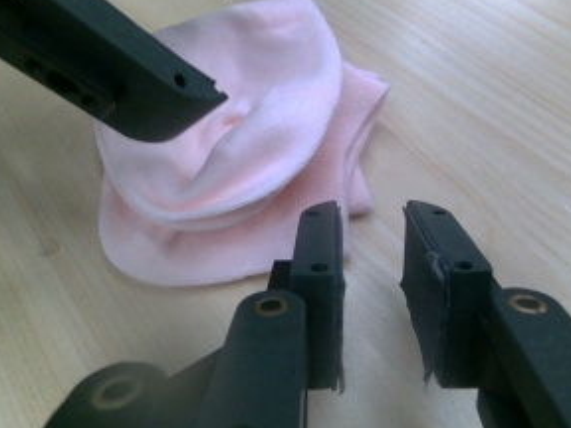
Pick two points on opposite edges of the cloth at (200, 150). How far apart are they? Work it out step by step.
Actual span ~ 8.8 cm
Edge pixels: (103, 173), (378, 109)
Span in pixels = sqrt((378 - 103)**2 + (173 - 109)**2) = 282 px
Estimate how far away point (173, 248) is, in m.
0.128
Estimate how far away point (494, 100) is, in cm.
16.6
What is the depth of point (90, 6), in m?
0.076
